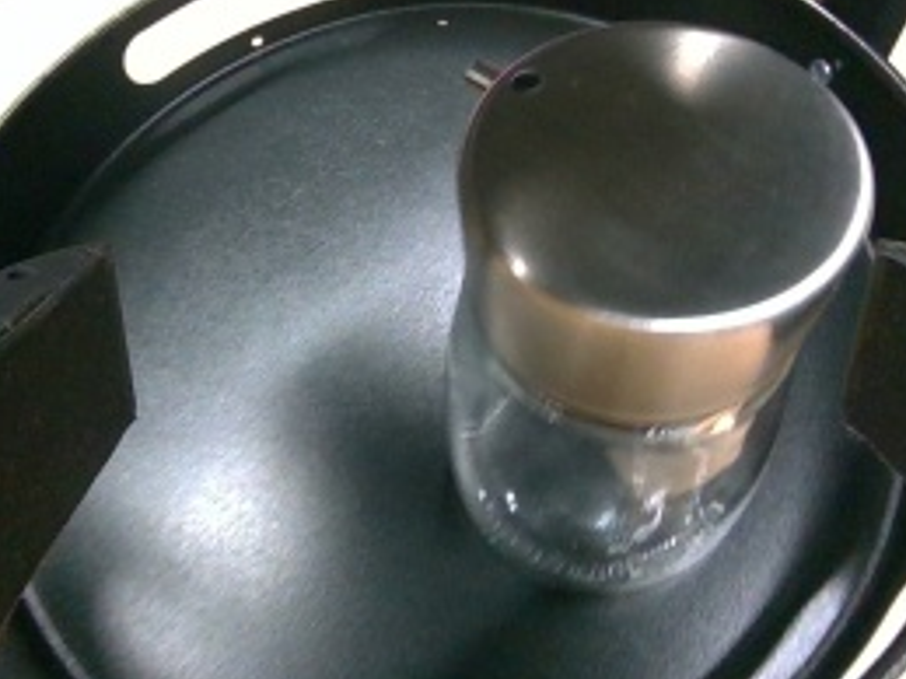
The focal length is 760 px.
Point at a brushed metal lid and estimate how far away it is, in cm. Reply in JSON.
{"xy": [666, 187], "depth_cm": 9.5}
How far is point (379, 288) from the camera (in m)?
0.215
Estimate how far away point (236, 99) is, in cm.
26.3
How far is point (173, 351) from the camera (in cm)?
21.3
